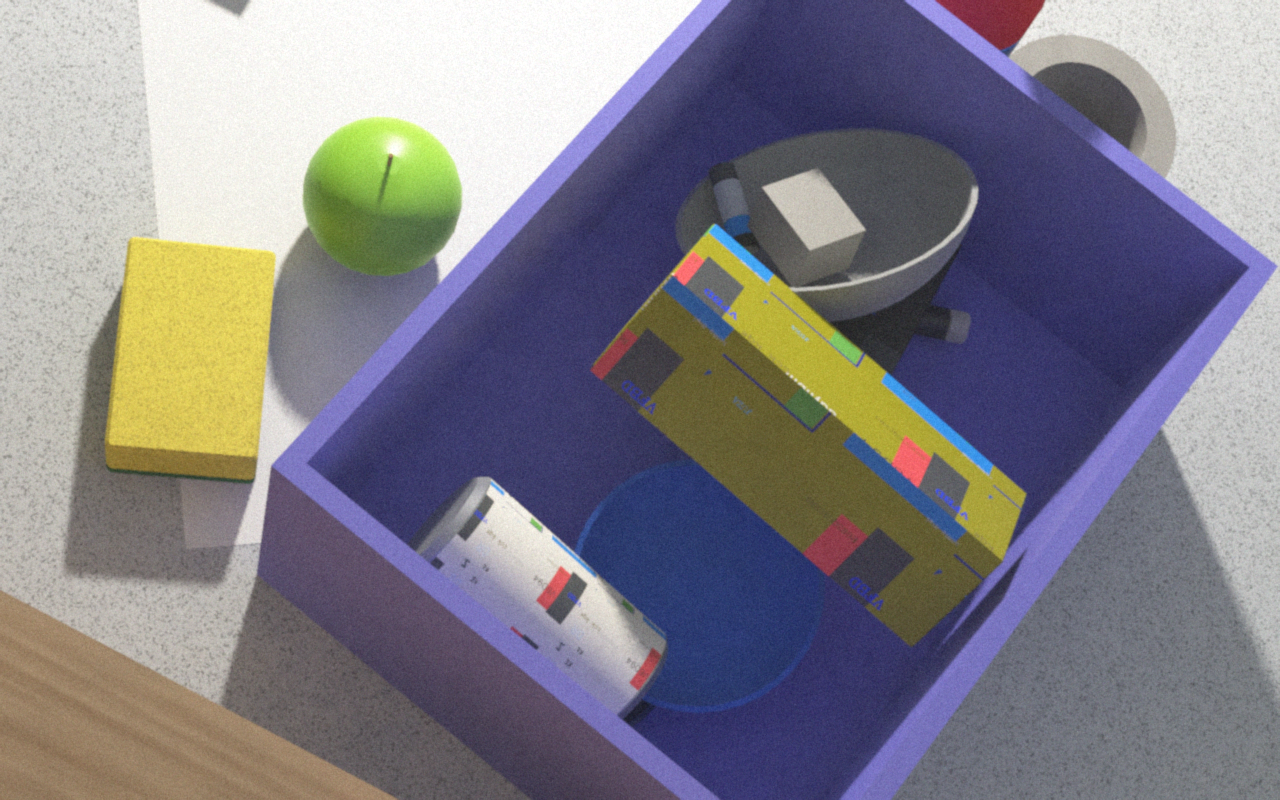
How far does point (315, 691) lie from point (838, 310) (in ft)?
1.05

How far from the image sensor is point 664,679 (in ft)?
3.83

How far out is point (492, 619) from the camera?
1015mm

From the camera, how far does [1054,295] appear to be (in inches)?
50.26

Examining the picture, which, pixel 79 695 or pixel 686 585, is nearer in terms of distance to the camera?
pixel 79 695

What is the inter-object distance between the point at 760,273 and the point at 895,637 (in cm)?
22.4

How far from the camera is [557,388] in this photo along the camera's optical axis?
4.065 ft

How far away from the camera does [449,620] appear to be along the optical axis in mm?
1024

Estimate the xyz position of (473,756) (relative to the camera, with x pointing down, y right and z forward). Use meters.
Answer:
(0.177, -0.083, 1.166)

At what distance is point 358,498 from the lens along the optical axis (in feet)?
3.93

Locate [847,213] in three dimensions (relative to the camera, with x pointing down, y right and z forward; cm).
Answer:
(-9.4, 10.5, 118.9)

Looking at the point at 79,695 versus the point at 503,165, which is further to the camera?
the point at 503,165

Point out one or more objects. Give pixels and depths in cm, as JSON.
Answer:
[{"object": "can", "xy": [543, 593], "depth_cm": 107.2}, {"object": "battery", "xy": [732, 205], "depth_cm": 121.5}]

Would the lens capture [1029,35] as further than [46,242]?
Yes

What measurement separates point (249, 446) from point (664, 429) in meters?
0.21

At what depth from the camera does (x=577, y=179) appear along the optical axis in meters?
1.12

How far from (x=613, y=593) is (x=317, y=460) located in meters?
0.16

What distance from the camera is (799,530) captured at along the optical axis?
3.604ft
